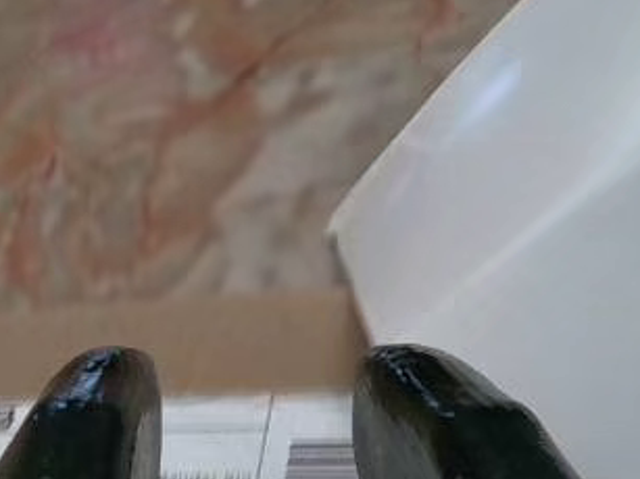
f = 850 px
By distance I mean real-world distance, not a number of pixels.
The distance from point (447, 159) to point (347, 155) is 5.3 centimetres.
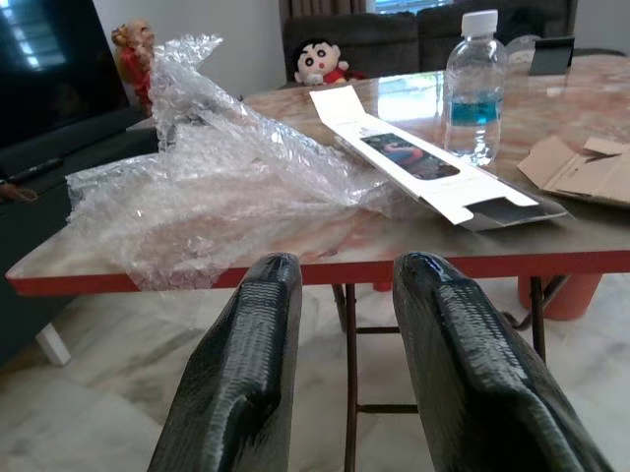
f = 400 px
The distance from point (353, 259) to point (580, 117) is 42.3 centimetres.
